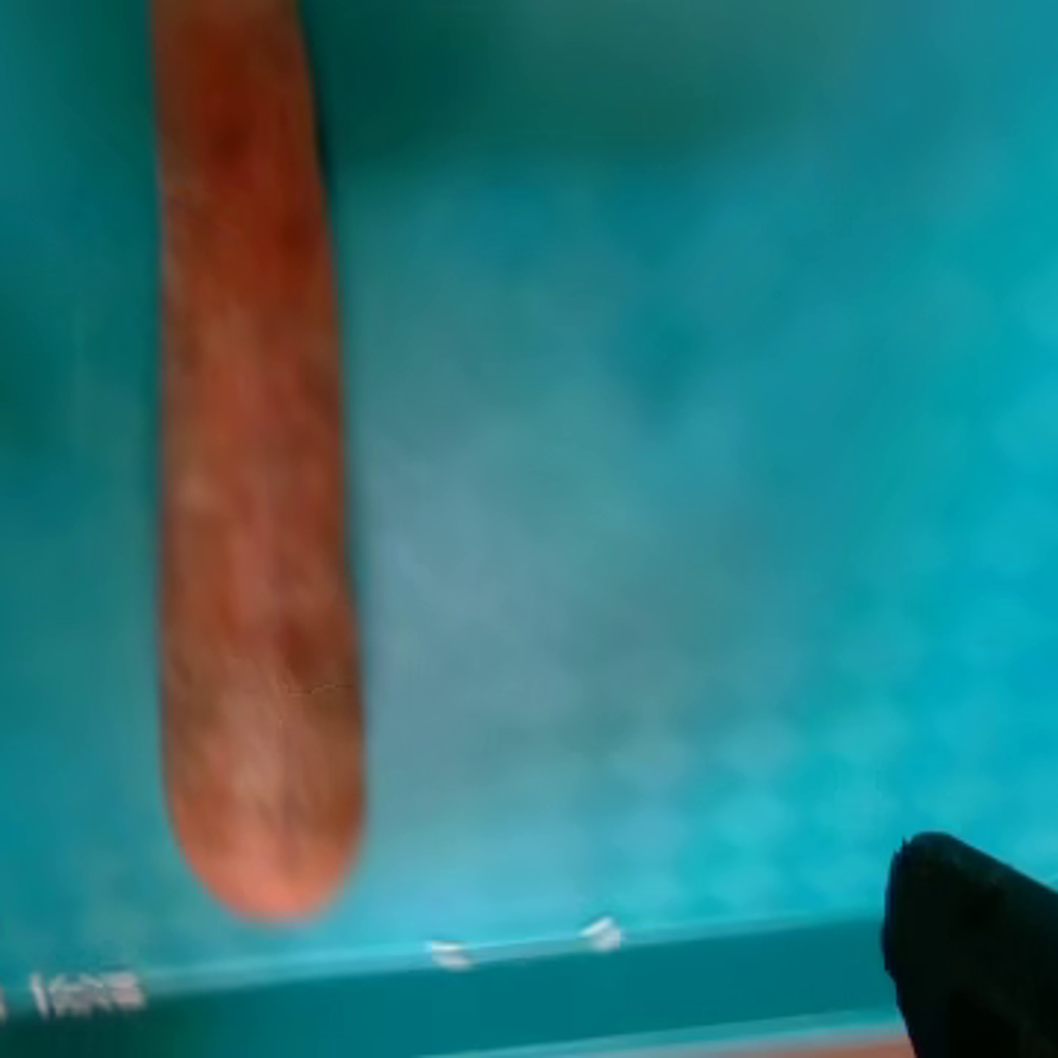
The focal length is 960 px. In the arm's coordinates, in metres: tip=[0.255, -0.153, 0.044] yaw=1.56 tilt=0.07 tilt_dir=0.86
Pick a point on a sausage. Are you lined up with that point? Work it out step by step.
Sausage: at (260, 662)
Where the gripper would land: (414, 603)
Error right in the image ~ -0.018 m
Error up in the image ~ 0.008 m (as if seen from straight overhead; perspective puts the point's pixel below the landing spot)
Image right, in the arm's axes = (cos(yaw), sin(yaw)) = (cos(1.56), sin(1.56)) = (0.011, 1.000)
Image up, in the arm's axes = (-sin(yaw), cos(yaw)) = (-1.000, 0.011)
Move = error right * image right + error up * image up = -0.018 * (0.011, 1.000) + 0.008 * (-1.000, 0.011) = (-0.008, -0.018) m
Target = tip + move = (0.255, -0.153) + (-0.008, -0.018) = (0.247, -0.171) m
Distance to move = sqrt((-0.008)**2 + (-0.018)**2) = 0.01970 m
Lined up (within 0.02 m)? 0.01970 < 0.02, so yes
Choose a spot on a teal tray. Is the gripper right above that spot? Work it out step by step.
Teal tray: at (853, 289)
Where the gripper would land: (414, 603)
Error right in the image ~ 0.055 m
Error up in the image ~ 0.046 m
Image right, in the arm's axes = (cos(yaw), sin(yaw)) = (cos(1.56), sin(1.56)) = (0.011, 1.000)
Image up, in the arm's axes = (-sin(yaw), cos(yaw)) = (-1.000, 0.011)
Move = error right * image right + error up * image up = 0.055 * (0.011, 1.000) + 0.046 * (-1.000, 0.011) = (-0.045, 0.056) m
Target = tip + move = (0.255, -0.153) + (-0.045, 0.056) = (0.210, -0.097) m
Distance to move = sqrt((-0.045)**2 + 0.056**2) = 0.072 m
Lined up (within 0.02 m)? 0.072 >= 0.02, so no
